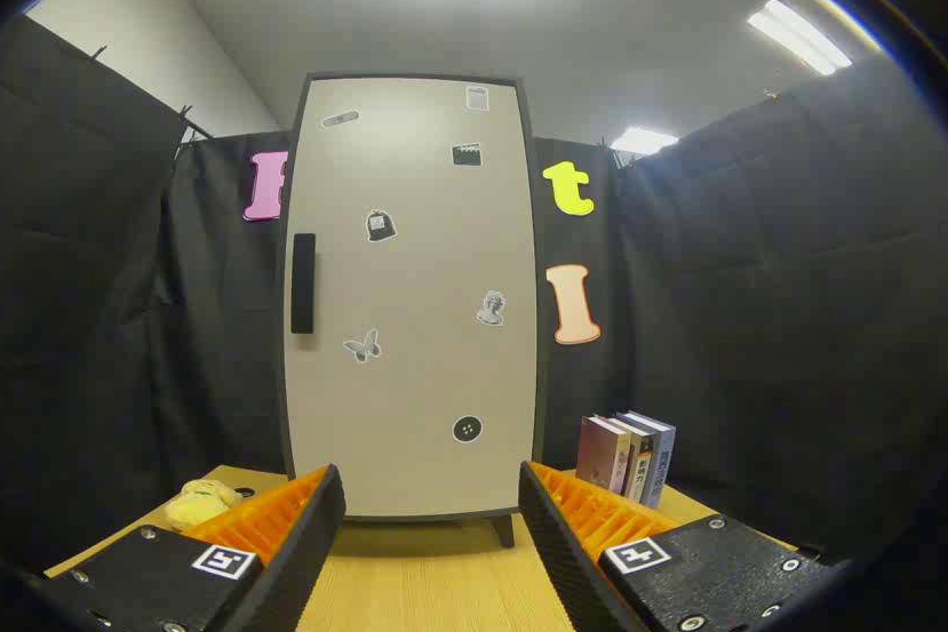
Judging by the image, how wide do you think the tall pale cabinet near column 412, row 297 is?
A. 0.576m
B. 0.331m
B
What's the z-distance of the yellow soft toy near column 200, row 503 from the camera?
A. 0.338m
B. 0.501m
B
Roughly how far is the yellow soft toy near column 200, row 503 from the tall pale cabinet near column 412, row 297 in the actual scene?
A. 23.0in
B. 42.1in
A
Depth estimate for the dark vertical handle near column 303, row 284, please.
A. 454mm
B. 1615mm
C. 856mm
A
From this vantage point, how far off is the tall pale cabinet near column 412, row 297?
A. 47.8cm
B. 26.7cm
A
